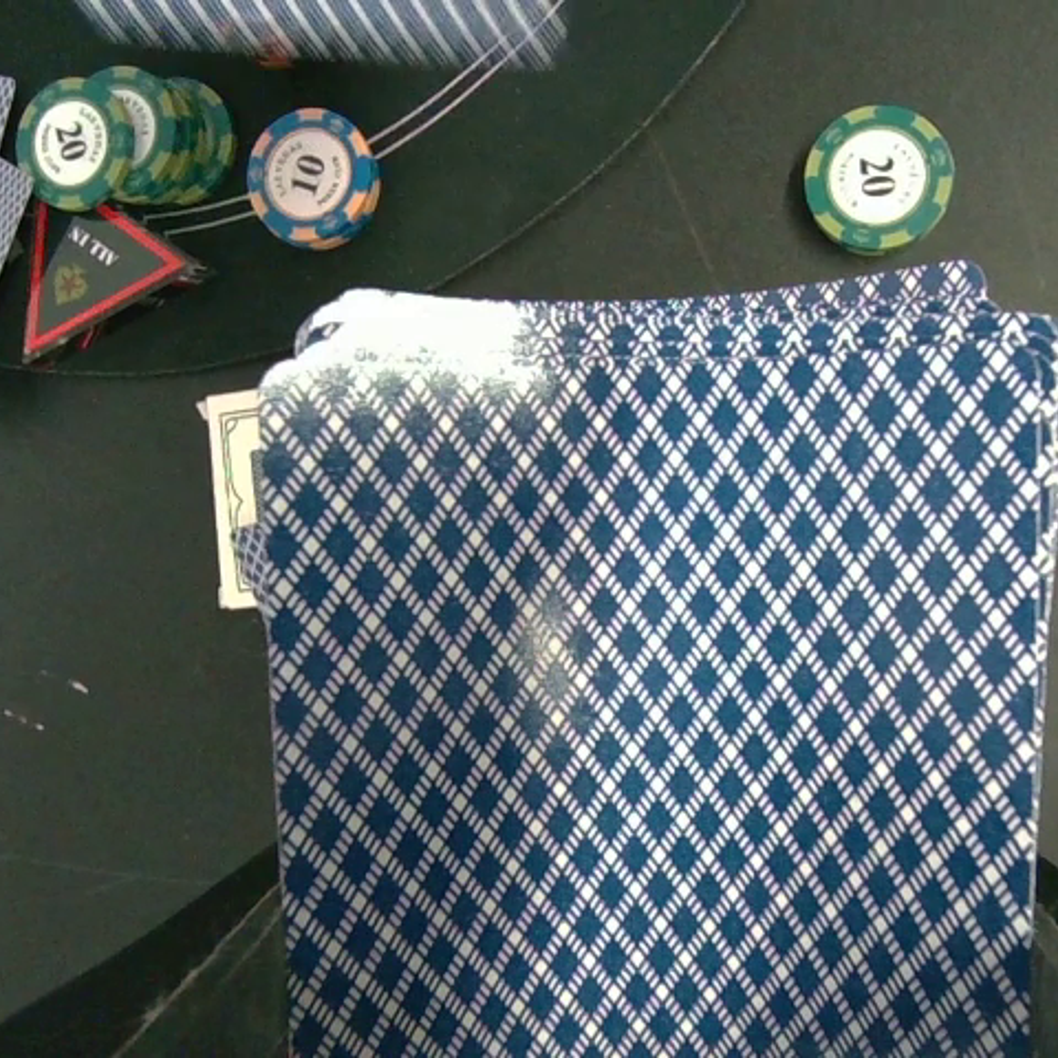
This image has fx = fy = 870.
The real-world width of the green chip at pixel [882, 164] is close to 1.6 inches.
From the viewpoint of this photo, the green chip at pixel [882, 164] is 9.3 inches away.
